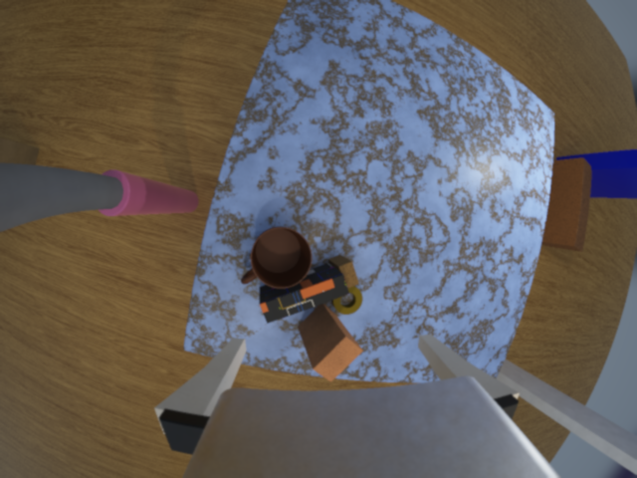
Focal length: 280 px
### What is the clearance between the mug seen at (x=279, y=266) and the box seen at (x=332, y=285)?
6 mm

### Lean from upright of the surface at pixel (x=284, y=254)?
90°

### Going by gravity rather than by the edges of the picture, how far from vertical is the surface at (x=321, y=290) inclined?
90°

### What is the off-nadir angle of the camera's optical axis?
13°

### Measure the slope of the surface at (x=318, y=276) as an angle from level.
90°

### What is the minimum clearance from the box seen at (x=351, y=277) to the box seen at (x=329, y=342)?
53 mm

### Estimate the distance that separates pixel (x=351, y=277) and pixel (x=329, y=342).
121 mm

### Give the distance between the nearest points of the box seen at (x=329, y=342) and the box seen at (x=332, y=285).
37 mm

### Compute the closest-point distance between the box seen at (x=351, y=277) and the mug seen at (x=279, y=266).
50 mm

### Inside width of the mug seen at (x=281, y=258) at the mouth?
95 mm

